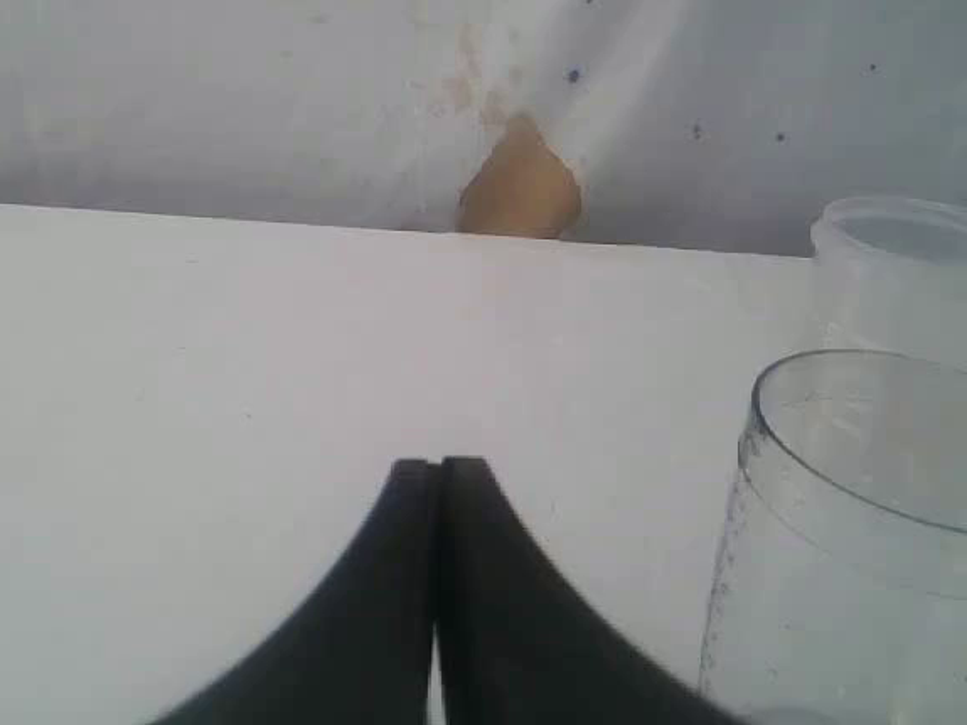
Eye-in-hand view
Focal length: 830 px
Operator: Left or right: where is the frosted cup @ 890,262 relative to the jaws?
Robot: right
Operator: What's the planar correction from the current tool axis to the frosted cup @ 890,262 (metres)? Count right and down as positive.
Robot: [0.210, 0.053]
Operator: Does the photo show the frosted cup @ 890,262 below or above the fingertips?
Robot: above
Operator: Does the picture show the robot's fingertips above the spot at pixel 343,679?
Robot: yes
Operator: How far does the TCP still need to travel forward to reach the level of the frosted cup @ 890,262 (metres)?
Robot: 0.260
